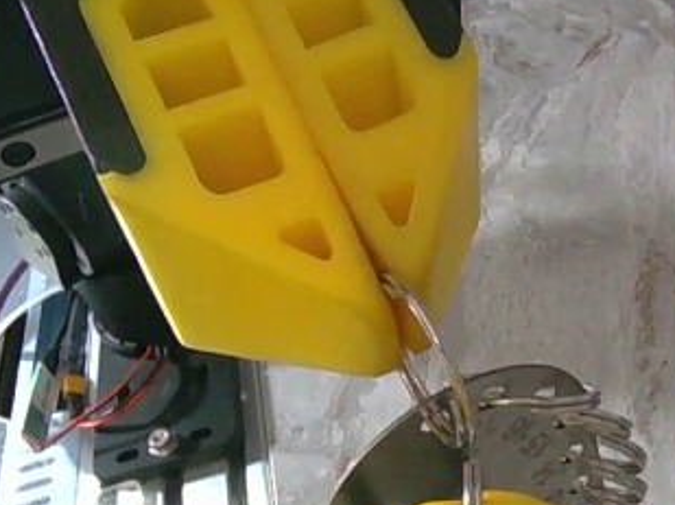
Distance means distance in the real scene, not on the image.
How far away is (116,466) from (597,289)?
0.25 metres

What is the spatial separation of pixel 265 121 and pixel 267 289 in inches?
0.84

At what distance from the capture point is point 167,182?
0.346 ft

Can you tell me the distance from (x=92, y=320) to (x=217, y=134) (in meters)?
0.41

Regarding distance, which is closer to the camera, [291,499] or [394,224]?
[394,224]

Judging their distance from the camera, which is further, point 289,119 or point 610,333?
point 610,333

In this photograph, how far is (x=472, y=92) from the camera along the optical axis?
0.11 meters

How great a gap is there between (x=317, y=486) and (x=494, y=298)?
13.1cm

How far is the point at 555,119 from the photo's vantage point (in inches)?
21.05

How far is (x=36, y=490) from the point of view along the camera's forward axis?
43.0 cm

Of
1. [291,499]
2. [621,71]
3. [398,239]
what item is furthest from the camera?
[621,71]

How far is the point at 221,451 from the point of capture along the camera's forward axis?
41.5cm

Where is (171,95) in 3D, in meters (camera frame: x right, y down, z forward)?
(-0.021, -0.021, 0.114)

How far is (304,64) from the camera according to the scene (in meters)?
0.11

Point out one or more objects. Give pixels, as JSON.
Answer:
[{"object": "silvery keyring", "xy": [437, 353]}, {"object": "keys", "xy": [573, 433]}]

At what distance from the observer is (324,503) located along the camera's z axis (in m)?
0.38

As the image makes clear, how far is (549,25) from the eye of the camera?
61.4cm

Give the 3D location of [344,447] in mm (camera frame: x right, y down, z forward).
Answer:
(4, 90, 402)
